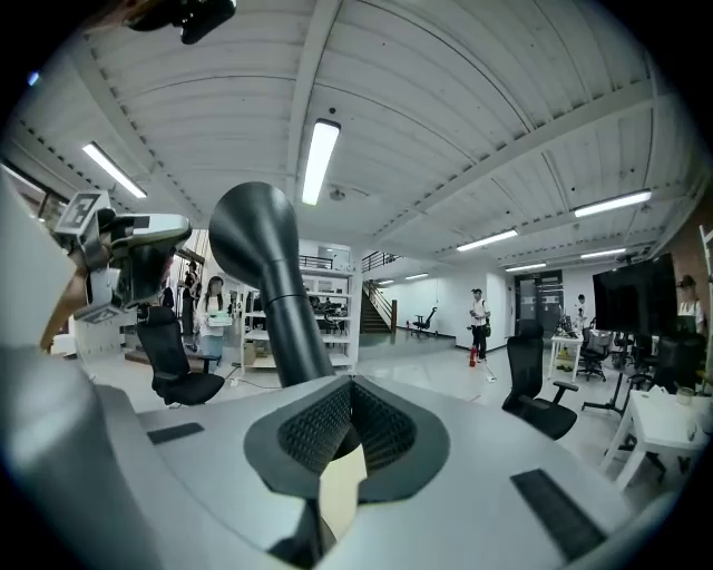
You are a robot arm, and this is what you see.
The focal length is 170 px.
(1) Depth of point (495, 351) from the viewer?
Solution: 13.3 feet.
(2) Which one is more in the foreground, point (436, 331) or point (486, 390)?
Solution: Point (486, 390).
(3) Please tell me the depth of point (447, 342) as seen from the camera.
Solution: 15.7 feet.
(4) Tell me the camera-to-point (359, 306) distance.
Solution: 11.5 feet.
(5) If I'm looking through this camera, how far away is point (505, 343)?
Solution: 14.5 feet.
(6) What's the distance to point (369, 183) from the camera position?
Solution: 7.0 feet.
